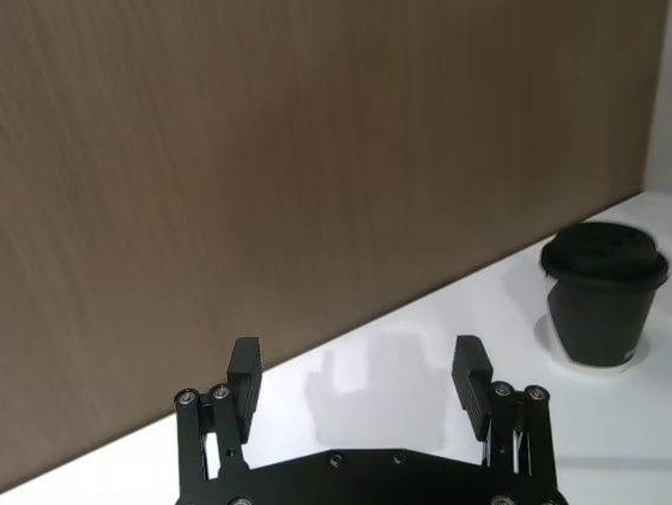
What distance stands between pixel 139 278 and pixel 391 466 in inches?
10.72

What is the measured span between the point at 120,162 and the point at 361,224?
215 mm

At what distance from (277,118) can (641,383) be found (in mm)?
345

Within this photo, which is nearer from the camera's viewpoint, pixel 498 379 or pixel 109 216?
pixel 109 216

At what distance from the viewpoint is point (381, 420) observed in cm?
35.7

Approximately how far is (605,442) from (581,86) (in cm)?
42.7

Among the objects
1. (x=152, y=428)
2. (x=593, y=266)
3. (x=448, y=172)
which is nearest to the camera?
(x=593, y=266)

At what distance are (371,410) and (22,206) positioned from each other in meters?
0.28

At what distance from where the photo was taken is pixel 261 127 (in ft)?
1.18

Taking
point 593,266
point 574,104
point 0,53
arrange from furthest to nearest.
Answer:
point 574,104 > point 593,266 > point 0,53

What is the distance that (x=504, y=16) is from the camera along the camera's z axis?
0.46 m

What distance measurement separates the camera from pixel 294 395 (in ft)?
1.29

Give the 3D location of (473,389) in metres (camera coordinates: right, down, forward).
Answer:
(0.043, 0.042, 0.146)

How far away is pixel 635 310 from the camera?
1.103 feet

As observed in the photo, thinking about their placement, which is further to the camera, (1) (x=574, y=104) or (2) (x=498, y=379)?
(1) (x=574, y=104)

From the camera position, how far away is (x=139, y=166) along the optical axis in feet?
1.03

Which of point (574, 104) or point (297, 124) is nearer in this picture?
point (297, 124)

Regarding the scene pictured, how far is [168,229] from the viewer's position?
339mm

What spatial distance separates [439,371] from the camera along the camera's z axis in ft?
1.32

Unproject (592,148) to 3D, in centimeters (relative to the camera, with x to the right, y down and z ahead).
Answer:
(33.8, -13.7, 61.5)

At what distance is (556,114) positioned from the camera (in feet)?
1.82

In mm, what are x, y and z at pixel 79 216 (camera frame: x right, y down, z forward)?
(-165, -23, 303)

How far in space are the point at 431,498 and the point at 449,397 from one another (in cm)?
27.8
